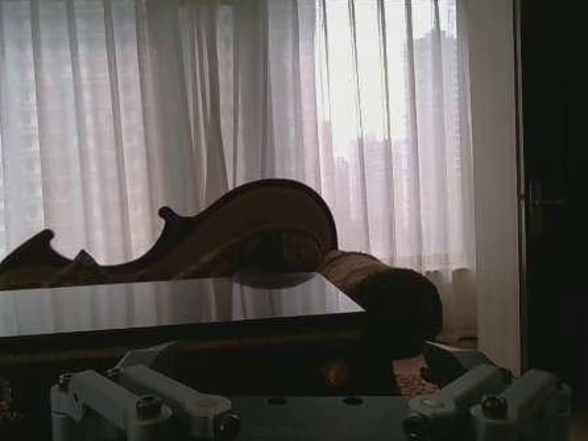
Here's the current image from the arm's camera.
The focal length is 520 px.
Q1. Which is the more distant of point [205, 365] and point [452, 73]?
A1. Point [452, 73]

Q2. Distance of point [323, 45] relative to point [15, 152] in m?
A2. 1.9 meters

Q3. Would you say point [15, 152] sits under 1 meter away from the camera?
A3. No

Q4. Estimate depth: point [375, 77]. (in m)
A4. 3.2 meters

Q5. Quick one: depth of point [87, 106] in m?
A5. 2.9 meters

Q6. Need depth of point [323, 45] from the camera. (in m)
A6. 3.1 meters

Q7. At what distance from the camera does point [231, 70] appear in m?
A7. 3.0 meters

